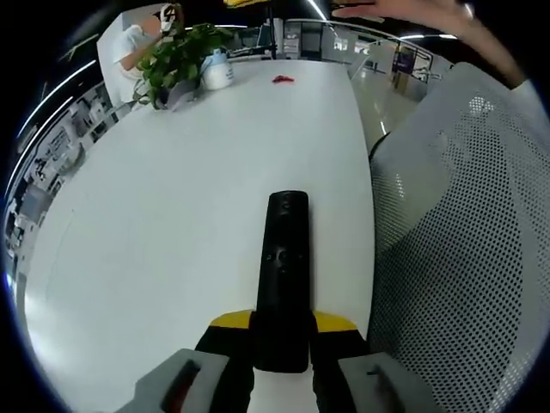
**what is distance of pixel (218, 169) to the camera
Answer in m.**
Approximately 0.216 m.

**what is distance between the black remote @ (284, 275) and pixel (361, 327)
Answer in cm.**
Approximately 7.5 cm.

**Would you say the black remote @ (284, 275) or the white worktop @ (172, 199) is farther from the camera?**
The white worktop.

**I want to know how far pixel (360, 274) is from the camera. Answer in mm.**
Approximately 137 mm.

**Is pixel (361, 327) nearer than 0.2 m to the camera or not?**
Yes.

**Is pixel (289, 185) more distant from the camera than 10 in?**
No.

